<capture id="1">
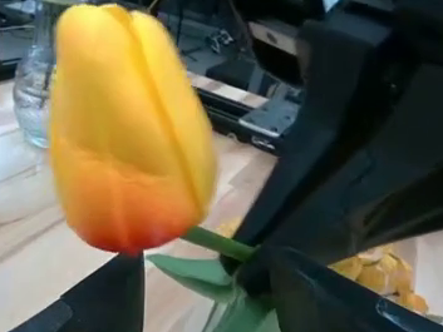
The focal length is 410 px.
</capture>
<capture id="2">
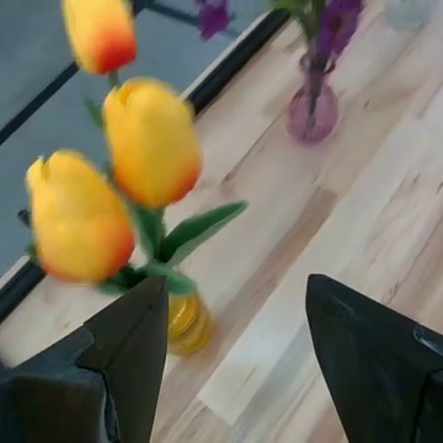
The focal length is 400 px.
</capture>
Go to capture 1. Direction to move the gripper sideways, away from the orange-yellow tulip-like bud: right.
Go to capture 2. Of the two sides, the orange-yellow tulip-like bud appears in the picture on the left.
